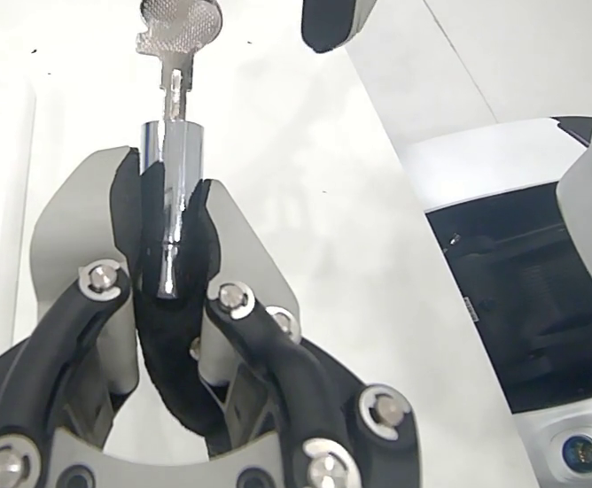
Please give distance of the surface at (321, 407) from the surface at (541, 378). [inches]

32 inches

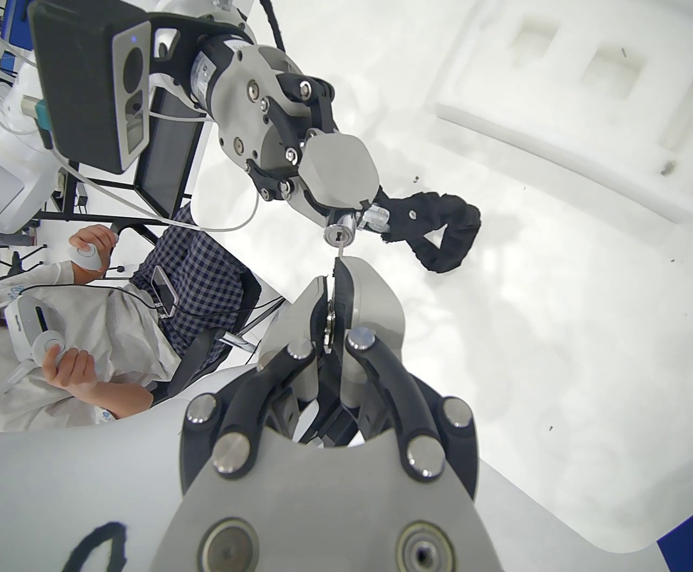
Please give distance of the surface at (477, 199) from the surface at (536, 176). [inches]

3 inches

